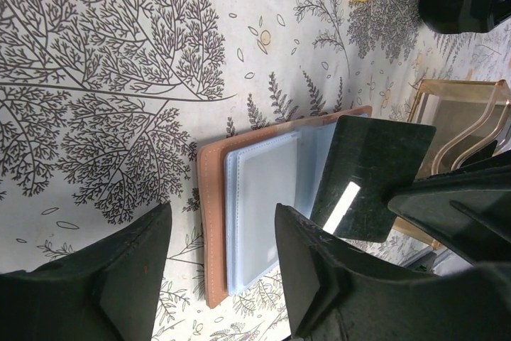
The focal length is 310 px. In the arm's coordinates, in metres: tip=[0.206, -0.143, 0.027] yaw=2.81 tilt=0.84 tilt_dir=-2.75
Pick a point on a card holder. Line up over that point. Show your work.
Card holder: at (214, 212)
Spot straight below the gripper: (207, 202)
Gap right in the image ~ 0.004 m
Gap up in the image ~ -0.007 m
Image right, in the arm's axes = (cos(yaw), sin(yaw)) = (cos(2.81), sin(2.81)) = (-0.946, 0.326)
Image up, in the arm's axes = (-sin(yaw), cos(yaw)) = (-0.326, -0.946)
Move = gap right * image right + gap up * image up = 0.004 * (-0.946, 0.326) + (-0.007) * (-0.326, -0.946) = (-0.002, 0.008) m
Target = tip + move = (0.206, -0.143) + (-0.002, 0.008) = (0.204, -0.135) m
Length of the move = sqrt((-0.002)**2 + 0.008**2) = 0.008 m
Lined up before the move (within 0.02 m)? 0.008 < 0.02, so yes
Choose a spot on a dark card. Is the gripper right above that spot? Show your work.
Dark card: at (369, 175)
Spot straight below the gripper: (207, 202)
Gap right in the image ~ 0.089 m
Gap up in the image ~ 0.006 m
Image right, in the arm's axes = (cos(yaw), sin(yaw)) = (cos(2.81), sin(2.81)) = (-0.946, 0.326)
Image up, in the arm's axes = (-sin(yaw), cos(yaw)) = (-0.326, -0.946)
Move = gap right * image right + gap up * image up = 0.089 * (-0.946, 0.326) + 0.006 * (-0.326, -0.946) = (-0.086, 0.023) m
Target = tip + move = (0.206, -0.143) + (-0.086, 0.023) = (0.120, -0.120) m
Length of the move = sqrt((-0.086)**2 + 0.023**2) = 0.089 m
Lined up (within 0.02 m)? 0.089 >= 0.02, so no
